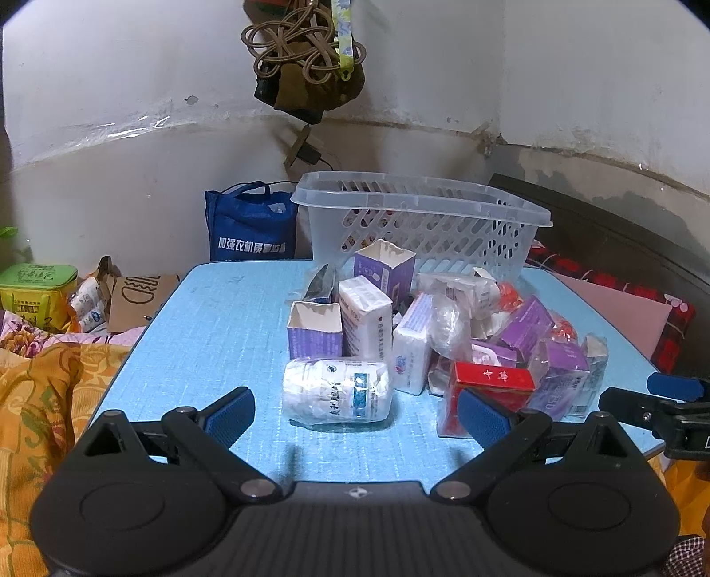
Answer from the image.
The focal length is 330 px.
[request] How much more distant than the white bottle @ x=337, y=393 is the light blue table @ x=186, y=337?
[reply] Approximately 9.4 centimetres.
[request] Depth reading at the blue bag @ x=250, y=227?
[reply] Looks like 84.1 centimetres.
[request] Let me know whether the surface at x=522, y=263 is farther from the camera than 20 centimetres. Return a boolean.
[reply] true
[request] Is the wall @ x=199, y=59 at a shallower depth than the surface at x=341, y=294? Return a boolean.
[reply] false
